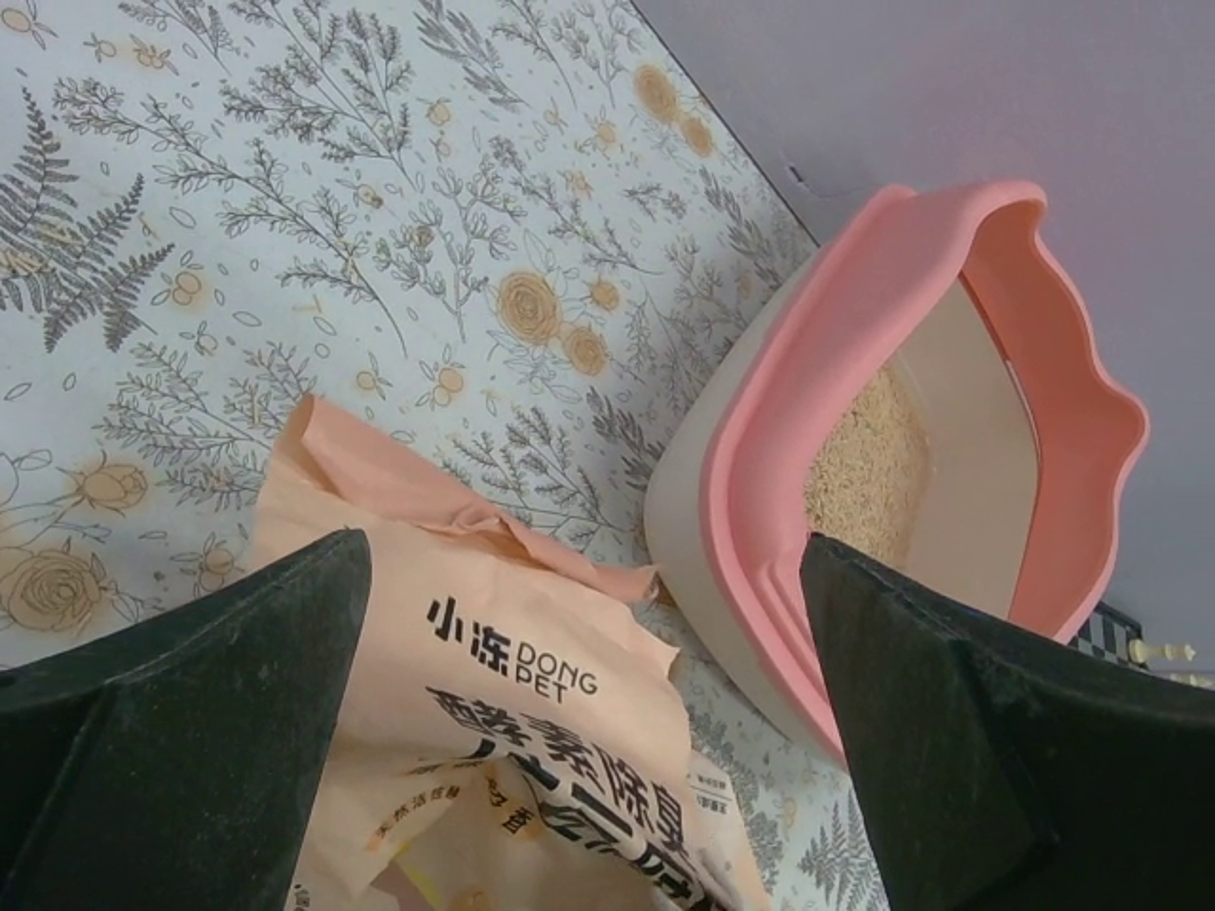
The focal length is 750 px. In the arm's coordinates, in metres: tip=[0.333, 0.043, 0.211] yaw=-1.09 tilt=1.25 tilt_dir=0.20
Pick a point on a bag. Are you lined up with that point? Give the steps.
Bag: at (513, 760)
Spot straight below the gripper: (430, 579)
Offset right in the image ~ 0.010 m
Offset up in the image ~ -0.044 m
Image right, in the arm's axes = (cos(yaw), sin(yaw)) = (cos(-1.09), sin(-1.09)) = (0.462, -0.887)
Image up, in the arm's axes = (-sin(yaw), cos(yaw)) = (0.887, 0.462)
Move = offset right * image right + offset up * image up = 0.010 * (0.462, -0.887) + (-0.044) * (0.887, 0.462) = (-0.034, -0.029) m
Target = tip + move = (0.333, 0.043) + (-0.034, -0.029) = (0.299, 0.014) m
Distance to move = sqrt((-0.034)**2 + (-0.029)**2) = 0.045 m
Lined up (within 0.02 m)? 0.045 >= 0.02, so no
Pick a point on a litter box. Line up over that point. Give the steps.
Litter box: at (938, 293)
Spot straight below the gripper: (430, 579)
Offset right in the image ~ 0.260 m
Offset up in the image ~ 0.165 m
Image right, in the arm's axes = (cos(yaw), sin(yaw)) = (cos(-1.09), sin(-1.09)) = (0.462, -0.887)
Image up, in the arm's axes = (-sin(yaw), cos(yaw)) = (0.887, 0.462)
Move = offset right * image right + offset up * image up = 0.260 * (0.462, -0.887) + 0.165 * (0.887, 0.462) = (0.266, -0.154) m
Target = tip + move = (0.333, 0.043) + (0.266, -0.154) = (0.599, -0.111) m
Distance to move = sqrt(0.266**2 + (-0.154)**2) = 0.307 m
Lined up already (within 0.02 m)? 0.307 >= 0.02, so no
